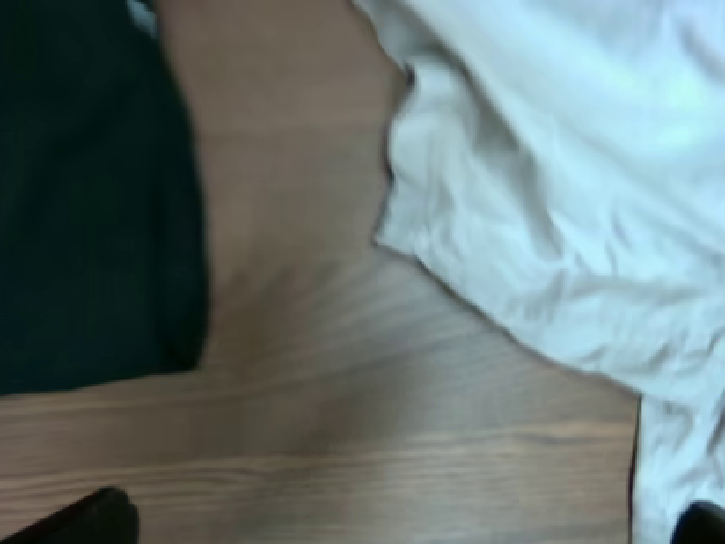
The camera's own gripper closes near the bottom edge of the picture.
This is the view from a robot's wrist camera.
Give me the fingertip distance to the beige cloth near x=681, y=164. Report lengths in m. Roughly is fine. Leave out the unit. 0.38
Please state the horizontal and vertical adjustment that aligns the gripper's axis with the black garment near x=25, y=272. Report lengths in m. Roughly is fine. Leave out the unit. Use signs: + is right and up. [-0.22, -0.05]
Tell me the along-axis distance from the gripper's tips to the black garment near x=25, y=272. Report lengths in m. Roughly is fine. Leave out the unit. 0.24
